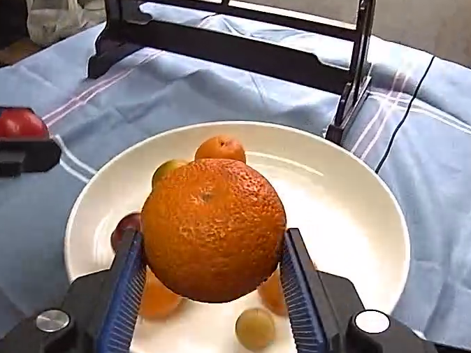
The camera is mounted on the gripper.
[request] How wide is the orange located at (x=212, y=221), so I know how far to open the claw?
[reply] 4.0 centimetres or so.
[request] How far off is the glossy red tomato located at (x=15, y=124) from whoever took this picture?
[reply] 20.6 centimetres from the camera.
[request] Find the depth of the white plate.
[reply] The depth is 34.6 centimetres.
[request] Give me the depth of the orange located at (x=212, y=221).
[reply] It's 11.2 centimetres away.
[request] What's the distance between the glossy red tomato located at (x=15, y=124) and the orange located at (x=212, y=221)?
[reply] 14.2 centimetres
